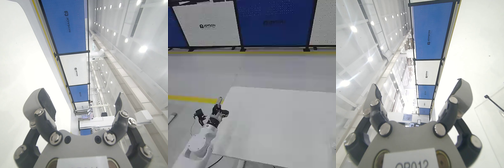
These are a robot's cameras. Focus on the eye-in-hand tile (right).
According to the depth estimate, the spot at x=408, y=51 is 4.88 m from the camera.
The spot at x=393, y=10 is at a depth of 4.11 m.
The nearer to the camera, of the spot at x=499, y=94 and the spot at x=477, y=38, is the spot at x=499, y=94.
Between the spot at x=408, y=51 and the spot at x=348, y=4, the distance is 3.22 m.
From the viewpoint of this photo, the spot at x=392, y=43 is 4.28 m away.
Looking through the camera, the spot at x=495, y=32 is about 0.14 m away.
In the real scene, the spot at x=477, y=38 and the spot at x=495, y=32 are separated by 0.06 m, point to point.
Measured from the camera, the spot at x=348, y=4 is 2.13 m away.
